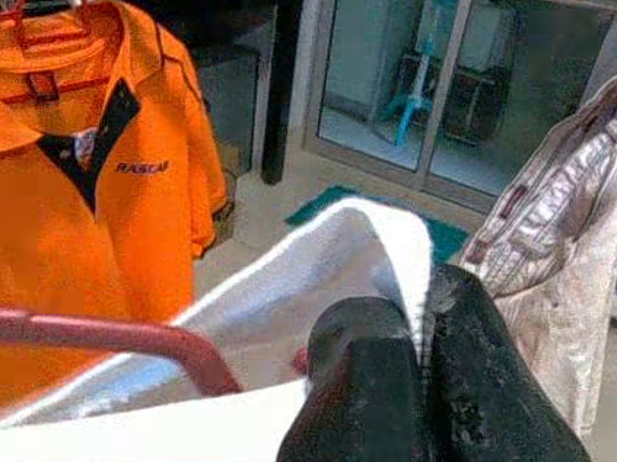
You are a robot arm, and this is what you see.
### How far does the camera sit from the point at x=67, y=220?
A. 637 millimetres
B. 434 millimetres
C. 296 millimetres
A. 637 millimetres

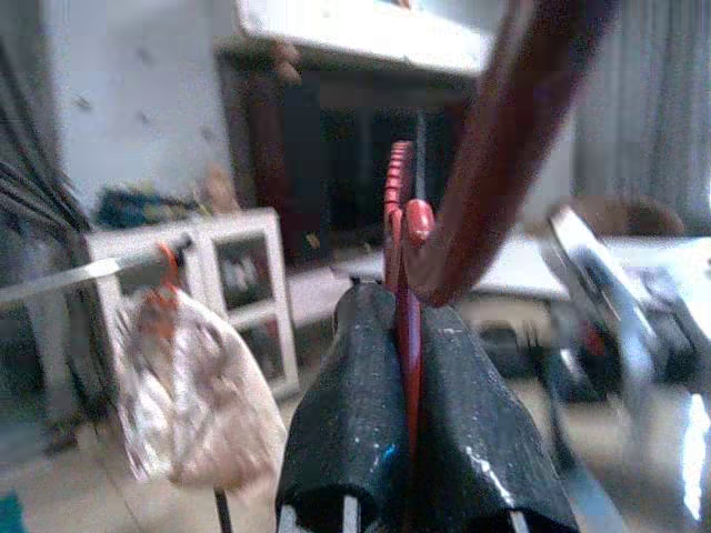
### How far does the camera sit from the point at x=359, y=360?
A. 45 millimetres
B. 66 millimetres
B. 66 millimetres

